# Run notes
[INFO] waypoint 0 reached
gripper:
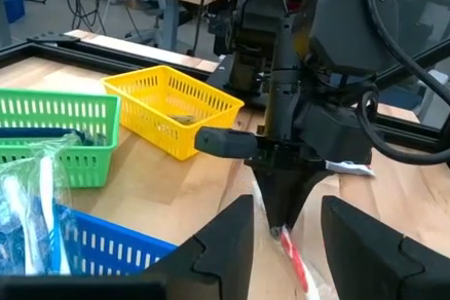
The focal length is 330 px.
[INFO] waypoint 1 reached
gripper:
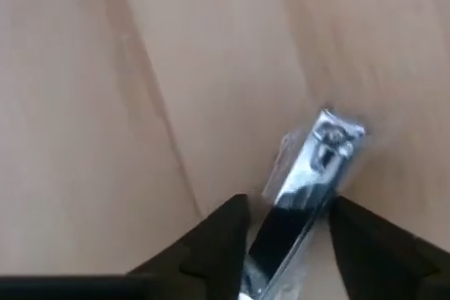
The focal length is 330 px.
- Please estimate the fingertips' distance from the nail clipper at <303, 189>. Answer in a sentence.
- From the fingertips, the distance to the nail clipper at <303, 189> comes to 0.6 inches.
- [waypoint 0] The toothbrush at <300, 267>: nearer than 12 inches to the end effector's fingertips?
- yes
